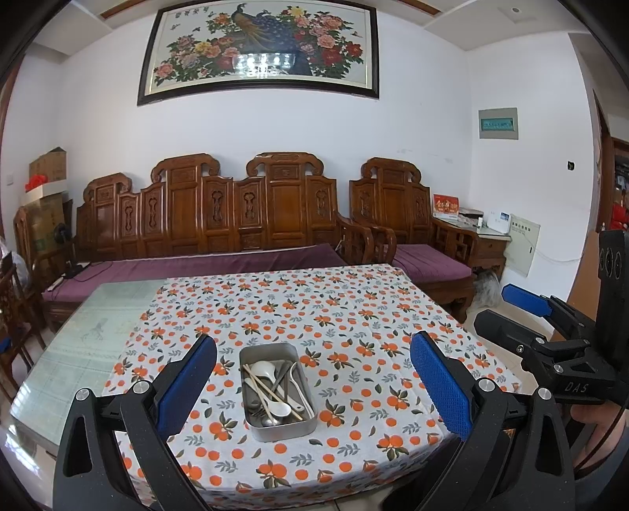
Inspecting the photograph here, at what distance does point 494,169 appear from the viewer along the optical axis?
5.083 feet

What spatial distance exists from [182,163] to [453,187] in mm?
2218

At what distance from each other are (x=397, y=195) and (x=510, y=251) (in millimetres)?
1078

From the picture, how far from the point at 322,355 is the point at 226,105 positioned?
1640 mm

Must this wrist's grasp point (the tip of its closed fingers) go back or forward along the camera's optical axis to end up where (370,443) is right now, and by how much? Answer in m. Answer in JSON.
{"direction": "forward", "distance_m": 0.200}

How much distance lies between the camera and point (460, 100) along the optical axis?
5.078 ft

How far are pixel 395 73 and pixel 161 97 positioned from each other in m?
1.796

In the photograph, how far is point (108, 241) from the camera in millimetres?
1319

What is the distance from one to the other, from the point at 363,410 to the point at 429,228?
1.698 metres

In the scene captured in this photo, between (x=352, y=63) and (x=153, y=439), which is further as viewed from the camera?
(x=352, y=63)

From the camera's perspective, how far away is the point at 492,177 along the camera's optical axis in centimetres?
158.3

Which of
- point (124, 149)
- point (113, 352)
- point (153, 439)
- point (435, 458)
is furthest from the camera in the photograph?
point (124, 149)

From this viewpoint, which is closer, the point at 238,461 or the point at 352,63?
the point at 238,461

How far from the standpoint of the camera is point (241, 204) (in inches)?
59.34

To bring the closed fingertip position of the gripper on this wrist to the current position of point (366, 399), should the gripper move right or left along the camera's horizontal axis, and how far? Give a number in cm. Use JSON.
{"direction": "right", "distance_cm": 10.6}

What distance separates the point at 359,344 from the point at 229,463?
41.6cm

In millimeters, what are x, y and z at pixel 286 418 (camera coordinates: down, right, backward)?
(263, -48, -362)

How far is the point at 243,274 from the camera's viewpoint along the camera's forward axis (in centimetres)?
94.7

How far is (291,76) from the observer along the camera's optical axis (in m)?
1.298

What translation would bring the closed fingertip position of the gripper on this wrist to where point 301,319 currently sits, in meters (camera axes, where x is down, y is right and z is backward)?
(0.114, -0.036, -0.553)

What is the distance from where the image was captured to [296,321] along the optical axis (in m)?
0.674

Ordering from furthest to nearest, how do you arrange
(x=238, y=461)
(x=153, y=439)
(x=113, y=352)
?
(x=113, y=352), (x=238, y=461), (x=153, y=439)

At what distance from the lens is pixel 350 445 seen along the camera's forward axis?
0.328m

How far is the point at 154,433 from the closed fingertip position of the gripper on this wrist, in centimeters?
9.7

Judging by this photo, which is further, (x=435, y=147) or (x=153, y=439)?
(x=435, y=147)

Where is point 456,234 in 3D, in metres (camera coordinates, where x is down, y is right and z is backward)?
(-0.236, 1.003, -1.489)

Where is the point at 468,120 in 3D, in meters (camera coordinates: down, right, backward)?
(-1.399, 1.471, -1.633)
